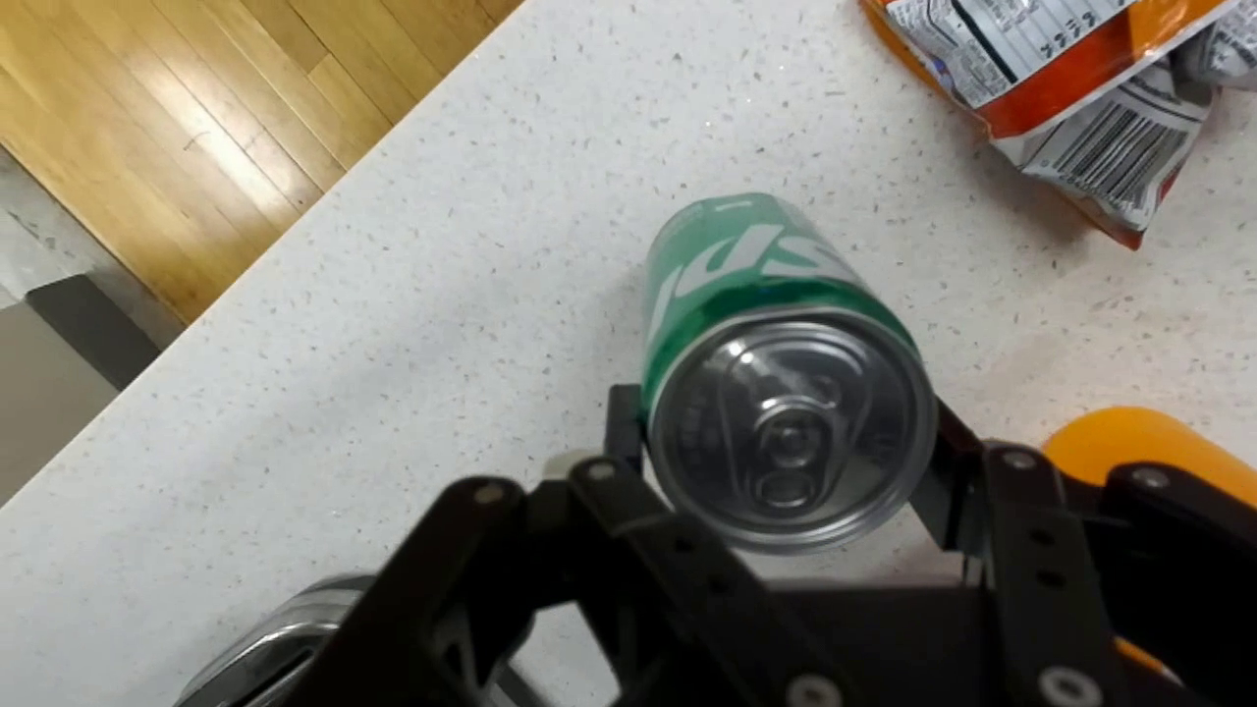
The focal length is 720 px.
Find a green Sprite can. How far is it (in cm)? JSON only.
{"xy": [788, 396], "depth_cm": 12.9}
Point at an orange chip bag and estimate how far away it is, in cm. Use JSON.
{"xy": [1049, 65], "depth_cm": 19.5}
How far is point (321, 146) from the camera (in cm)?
120.6
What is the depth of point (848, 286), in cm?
13.3
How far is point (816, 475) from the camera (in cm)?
13.4
